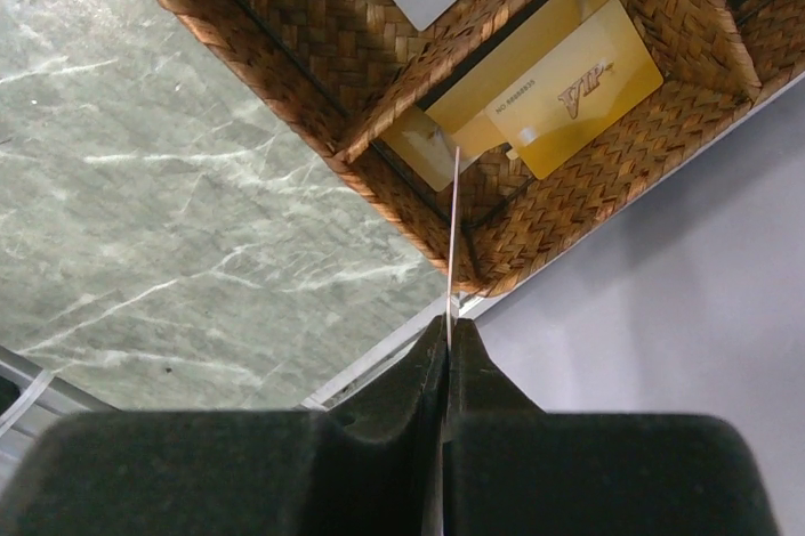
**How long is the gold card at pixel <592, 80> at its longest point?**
8.5 cm.

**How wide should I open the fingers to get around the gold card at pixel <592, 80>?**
5.3 cm.

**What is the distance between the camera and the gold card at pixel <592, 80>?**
26.3 cm.

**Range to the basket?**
24.4 cm.

